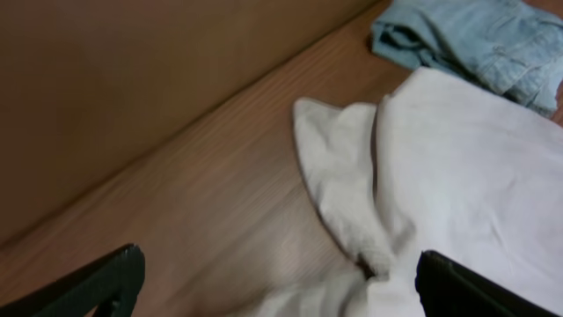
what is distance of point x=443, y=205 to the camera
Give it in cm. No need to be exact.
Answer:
about 36 cm
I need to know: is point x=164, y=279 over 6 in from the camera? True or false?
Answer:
true
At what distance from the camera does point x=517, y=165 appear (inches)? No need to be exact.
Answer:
about 15 in
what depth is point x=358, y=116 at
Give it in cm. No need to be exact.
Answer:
about 41 cm
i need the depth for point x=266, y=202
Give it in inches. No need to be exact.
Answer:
about 14 in
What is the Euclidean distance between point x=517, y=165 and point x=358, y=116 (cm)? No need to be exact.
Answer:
about 23 cm
